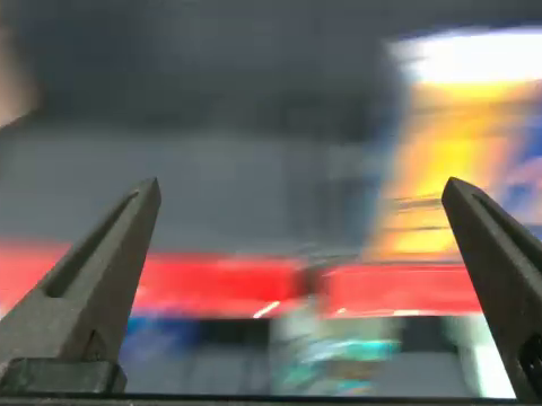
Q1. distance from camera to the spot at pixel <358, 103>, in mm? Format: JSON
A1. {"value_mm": 398}

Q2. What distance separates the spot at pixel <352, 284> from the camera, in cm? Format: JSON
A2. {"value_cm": 27.2}

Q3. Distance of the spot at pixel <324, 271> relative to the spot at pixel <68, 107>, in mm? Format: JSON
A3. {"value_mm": 319}

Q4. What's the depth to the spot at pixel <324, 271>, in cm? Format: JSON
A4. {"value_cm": 27.6}

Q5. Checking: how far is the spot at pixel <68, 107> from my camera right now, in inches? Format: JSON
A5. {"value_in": 15.4}

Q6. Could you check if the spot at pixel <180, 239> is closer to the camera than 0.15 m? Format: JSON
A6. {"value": false}

